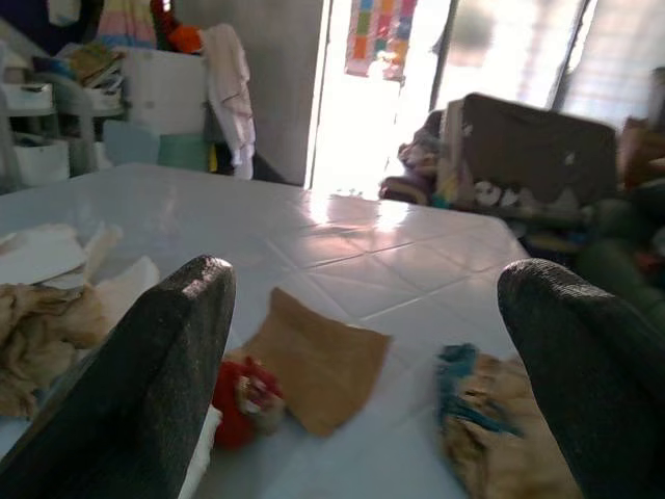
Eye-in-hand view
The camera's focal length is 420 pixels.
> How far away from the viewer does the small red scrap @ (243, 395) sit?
Approx. 8.9 inches.
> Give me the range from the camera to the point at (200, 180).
Approx. 33.8 inches.
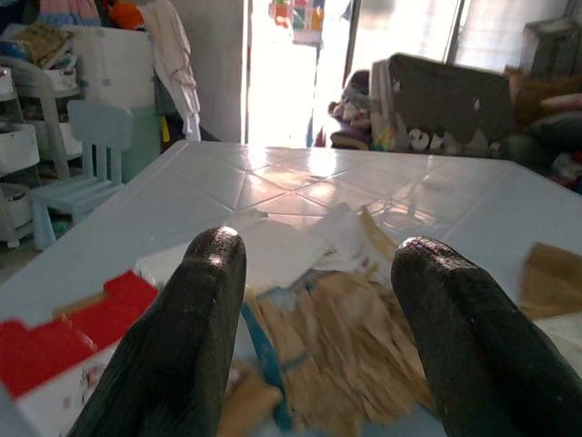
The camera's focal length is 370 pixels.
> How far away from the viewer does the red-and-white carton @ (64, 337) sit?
Approx. 8.9 inches.
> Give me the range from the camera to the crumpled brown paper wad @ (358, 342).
Approx. 9.0 inches.
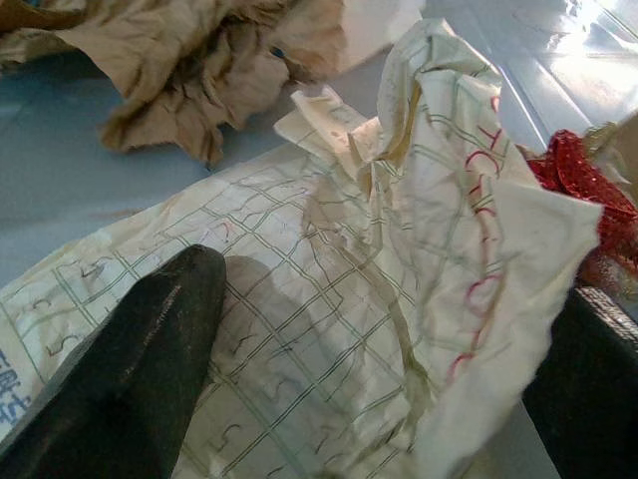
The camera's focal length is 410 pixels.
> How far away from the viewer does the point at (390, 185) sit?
Approx. 4.1 inches.
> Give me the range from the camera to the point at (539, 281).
Approx. 2.7 inches.
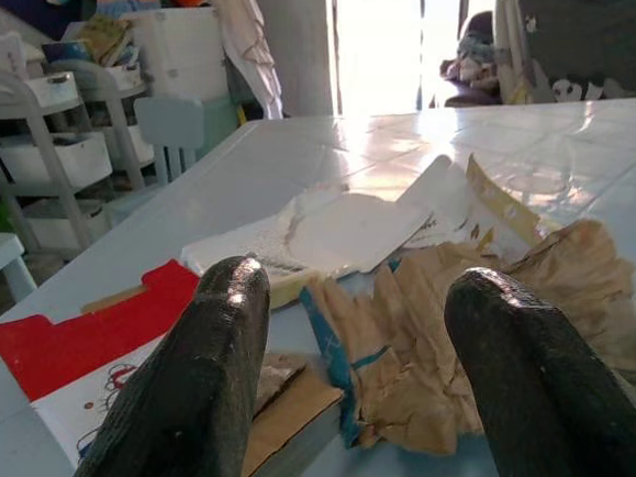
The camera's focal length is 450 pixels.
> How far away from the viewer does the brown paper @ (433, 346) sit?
Approx. 7.3 inches.
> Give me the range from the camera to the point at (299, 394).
Approx. 6.8 inches.
